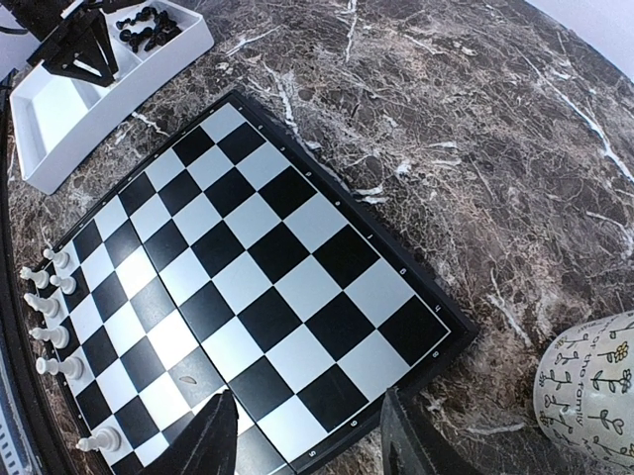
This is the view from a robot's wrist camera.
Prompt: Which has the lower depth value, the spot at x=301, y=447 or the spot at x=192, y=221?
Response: the spot at x=301, y=447

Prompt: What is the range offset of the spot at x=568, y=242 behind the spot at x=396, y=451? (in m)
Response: Approximately 0.127 m.

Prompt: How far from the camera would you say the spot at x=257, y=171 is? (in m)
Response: Close to 0.248 m.

